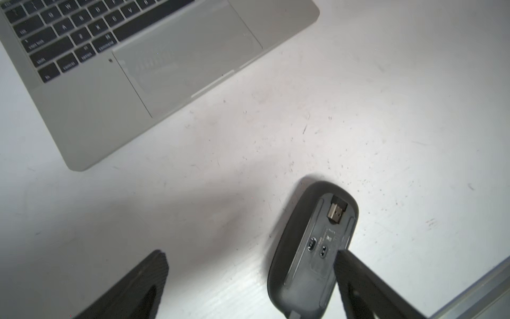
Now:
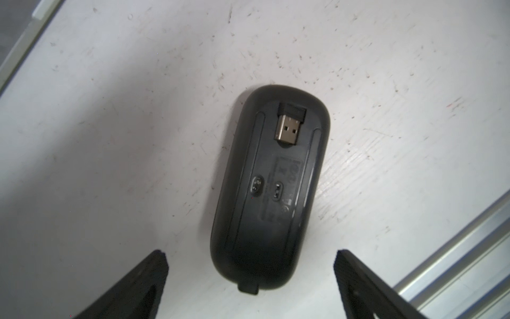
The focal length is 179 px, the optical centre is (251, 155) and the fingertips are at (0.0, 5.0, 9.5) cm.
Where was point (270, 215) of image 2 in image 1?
[316, 267]
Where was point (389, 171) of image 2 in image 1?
[389, 256]
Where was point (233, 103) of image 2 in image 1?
[295, 182]
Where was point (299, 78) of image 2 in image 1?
[339, 179]
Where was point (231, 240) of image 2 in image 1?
[289, 277]
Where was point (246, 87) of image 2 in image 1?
[306, 174]
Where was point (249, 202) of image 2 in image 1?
[305, 254]
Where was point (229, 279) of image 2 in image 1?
[279, 309]
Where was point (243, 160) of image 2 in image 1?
[305, 224]
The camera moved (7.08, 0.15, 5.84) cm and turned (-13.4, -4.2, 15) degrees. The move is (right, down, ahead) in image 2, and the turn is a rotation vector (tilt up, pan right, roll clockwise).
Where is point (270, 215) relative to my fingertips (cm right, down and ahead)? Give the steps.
Same point in image 1: (316, 267)
Lens distortion: small
Corrected for the turn = (316, 267) rotated by (13.4, 4.2, -15) degrees = (344, 198)
Shift in x = 344 - 270 = 74 px
Pixels from centre = 344 - 251 = 93 px
Depth = (focal length × move right - pixels from centre × move ahead) / shift = (179 × 7.08 - 93 × 5.84) / 74 = (1267.32 - 543.12) / 74 = 724.2 / 74 = 9.8 cm
Right of the camera ≈ 1.0 cm
Down from the camera ≈ 3.1 cm
From the fingertips = (right, down, depth) - fingertips = (1.0, 3.1, 9.8) - (0.0, 5.0, 9.5) = (1.0, -1.9, 0.3) cm
Between the fingers? maybe
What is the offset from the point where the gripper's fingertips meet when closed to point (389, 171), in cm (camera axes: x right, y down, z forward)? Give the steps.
Same point in image 1: (389, 256)
Lens distortion: small
Corrected for the turn = (389, 256) rotated by (13.4, 4.2, -15) degrees = (416, 173)
Shift in x = 416 - 389 = 27 px
Pixels from centre = 416 - 251 = 165 px
Depth = (focal length × move right - pixels from centre × move ahead) / shift = (179 × 7.08 - 165 × 5.84) / 27 = (1267.32 - 963.6) / 27 = 303.72 / 27 = 11.2 cm
Right of the camera = (x - centre x) × depth / focal length = (389 - 251) × 11.2 / 179 = 8.6 cm
Down from the camera = (y - centre y) × depth / focal length = (171 - 155) × 11.2 / 179 = 1.0 cm
From the fingertips = (right, down, depth) - fingertips = (8.6, 1.0, 11.2) - (0.0, 5.0, 9.5) = (8.6, -4.0, 1.7) cm
Between the fingers? no
